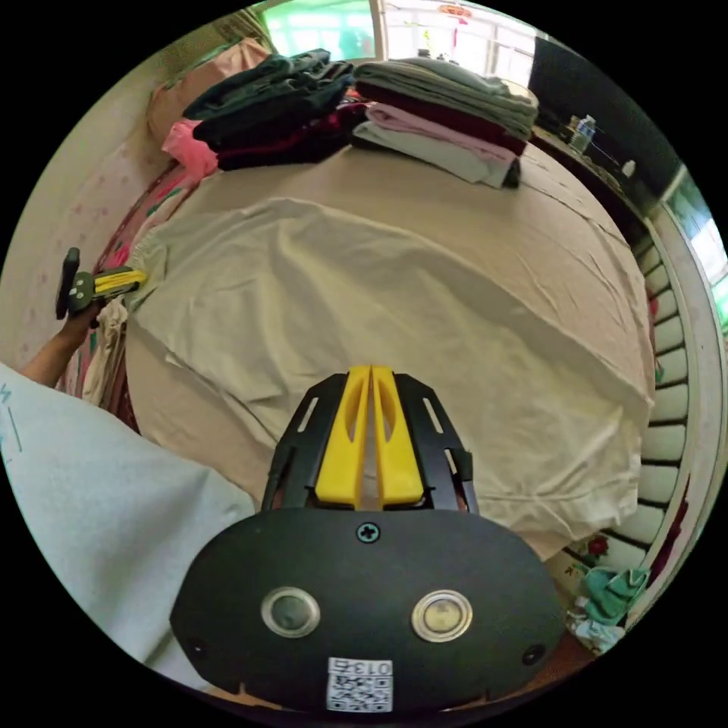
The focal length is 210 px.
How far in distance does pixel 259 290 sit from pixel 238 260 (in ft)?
0.257

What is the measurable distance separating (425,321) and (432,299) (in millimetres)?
27

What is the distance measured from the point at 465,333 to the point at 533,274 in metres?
0.171

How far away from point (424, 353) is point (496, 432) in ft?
0.387

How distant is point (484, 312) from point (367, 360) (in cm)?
14.5

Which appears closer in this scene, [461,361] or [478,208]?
[461,361]

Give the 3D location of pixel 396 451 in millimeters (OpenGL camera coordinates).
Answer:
(11, -29, -72)

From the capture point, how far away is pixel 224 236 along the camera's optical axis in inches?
10.33

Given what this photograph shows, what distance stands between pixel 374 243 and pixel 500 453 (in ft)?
0.898

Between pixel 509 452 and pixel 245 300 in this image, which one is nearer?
pixel 509 452

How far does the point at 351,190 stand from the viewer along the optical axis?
28.6 centimetres

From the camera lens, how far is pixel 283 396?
0.212 m

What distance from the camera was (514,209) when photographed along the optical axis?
0.261m

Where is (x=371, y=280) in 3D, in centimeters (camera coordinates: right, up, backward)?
(0.7, 10.3, -23.0)

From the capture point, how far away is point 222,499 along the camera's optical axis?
0.206m

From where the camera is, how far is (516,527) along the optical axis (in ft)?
0.510

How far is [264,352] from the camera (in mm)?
222

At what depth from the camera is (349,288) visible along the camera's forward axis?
0.232m

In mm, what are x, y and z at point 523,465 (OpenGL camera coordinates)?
(177, -106, -183)

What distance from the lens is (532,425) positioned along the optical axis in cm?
19.7
